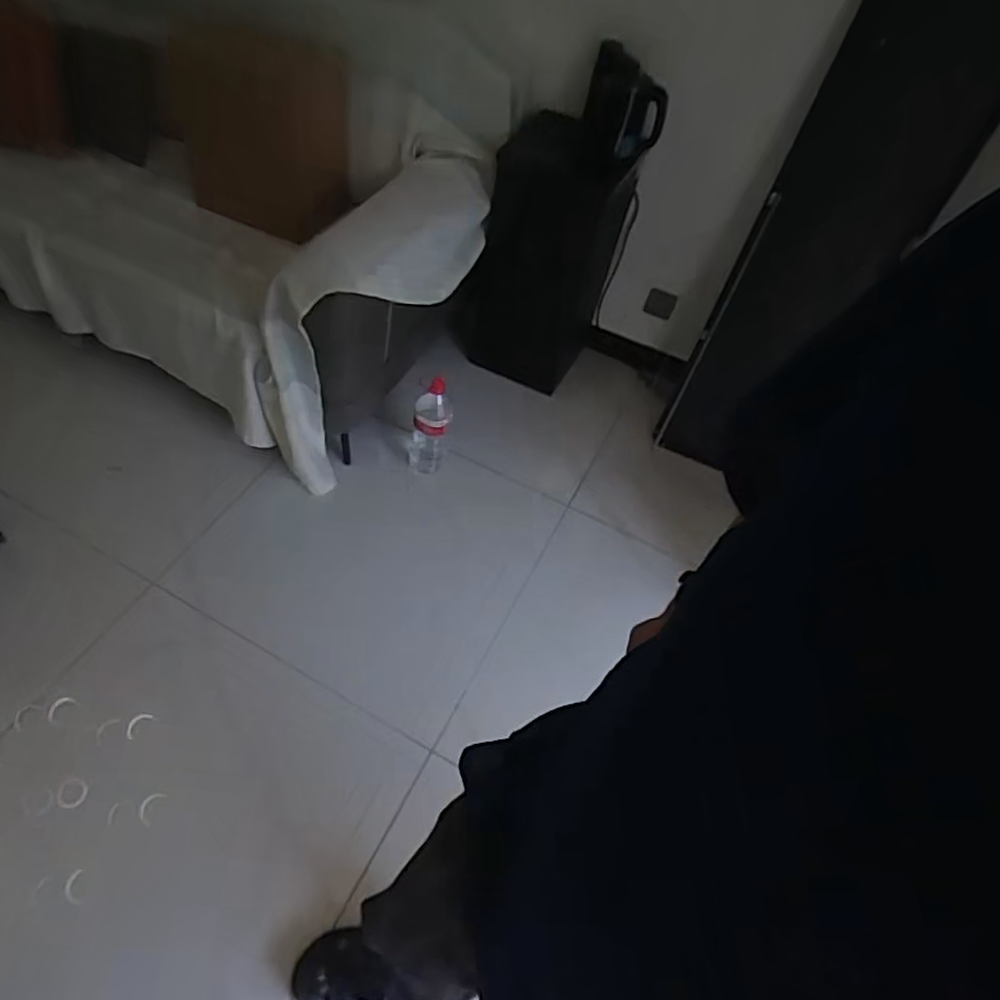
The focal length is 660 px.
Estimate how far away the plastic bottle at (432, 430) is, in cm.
178.8
